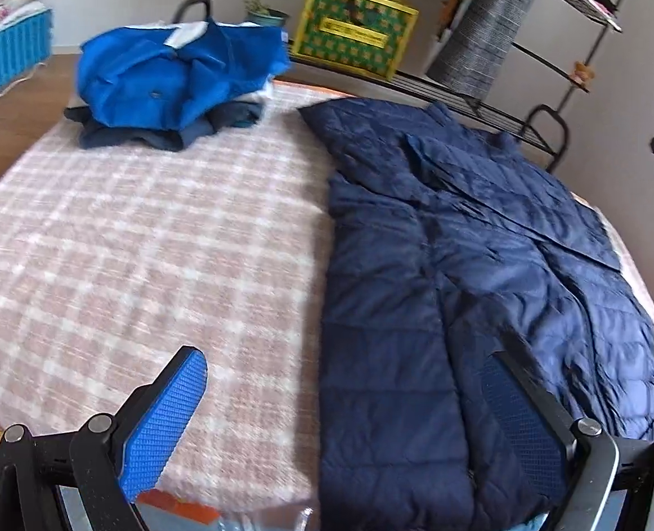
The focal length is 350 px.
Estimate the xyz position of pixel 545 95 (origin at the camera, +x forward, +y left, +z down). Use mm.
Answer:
(1345, -1092, -854)

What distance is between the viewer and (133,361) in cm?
22.9

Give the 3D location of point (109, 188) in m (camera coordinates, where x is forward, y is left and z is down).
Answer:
(0.340, 0.252, -0.087)

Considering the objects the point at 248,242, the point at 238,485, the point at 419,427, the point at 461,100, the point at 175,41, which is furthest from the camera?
the point at 461,100

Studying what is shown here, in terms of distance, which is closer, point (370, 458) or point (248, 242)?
point (370, 458)

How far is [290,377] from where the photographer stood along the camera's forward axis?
0.25 m

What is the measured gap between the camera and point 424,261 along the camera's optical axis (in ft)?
1.12

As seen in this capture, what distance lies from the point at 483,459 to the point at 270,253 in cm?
25.5

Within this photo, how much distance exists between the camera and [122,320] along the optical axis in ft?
0.81

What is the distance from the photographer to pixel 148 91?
0.36 m

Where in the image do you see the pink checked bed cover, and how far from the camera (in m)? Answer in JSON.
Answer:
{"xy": [131, 260], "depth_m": 0.286}

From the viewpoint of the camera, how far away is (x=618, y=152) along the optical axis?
1093 millimetres

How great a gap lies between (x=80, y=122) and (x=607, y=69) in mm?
2043

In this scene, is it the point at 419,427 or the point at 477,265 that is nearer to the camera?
the point at 419,427

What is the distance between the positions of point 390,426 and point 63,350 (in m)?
0.26

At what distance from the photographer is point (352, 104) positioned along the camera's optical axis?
21.07 inches

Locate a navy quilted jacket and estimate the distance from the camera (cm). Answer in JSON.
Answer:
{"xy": [458, 283], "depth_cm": 33.0}

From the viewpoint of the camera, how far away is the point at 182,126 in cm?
37.3

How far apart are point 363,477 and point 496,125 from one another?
1246 mm
